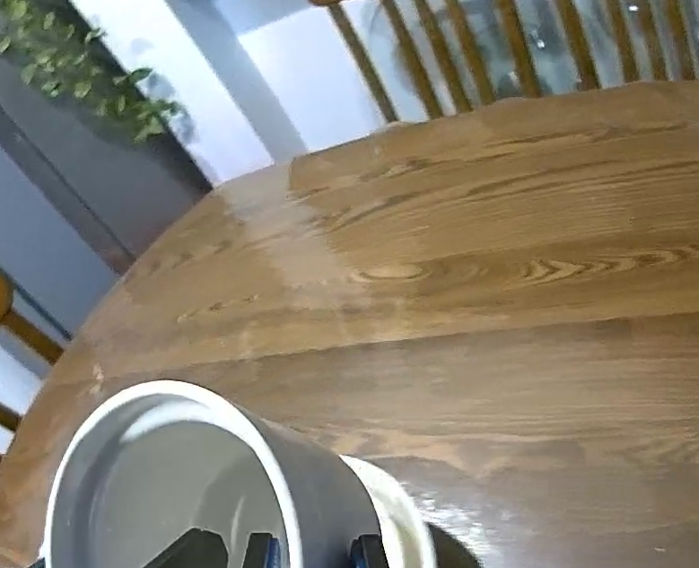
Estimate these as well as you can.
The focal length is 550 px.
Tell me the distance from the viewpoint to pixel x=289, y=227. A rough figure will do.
0.57 meters
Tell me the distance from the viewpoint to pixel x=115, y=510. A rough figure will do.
0.14 meters
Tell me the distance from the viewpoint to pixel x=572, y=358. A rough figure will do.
0.31 meters
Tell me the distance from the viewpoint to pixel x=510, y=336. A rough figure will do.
0.35 meters
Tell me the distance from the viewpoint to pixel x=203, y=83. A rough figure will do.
1.35 meters
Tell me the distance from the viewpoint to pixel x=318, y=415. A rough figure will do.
0.37 meters
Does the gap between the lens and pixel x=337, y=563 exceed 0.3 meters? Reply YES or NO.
NO
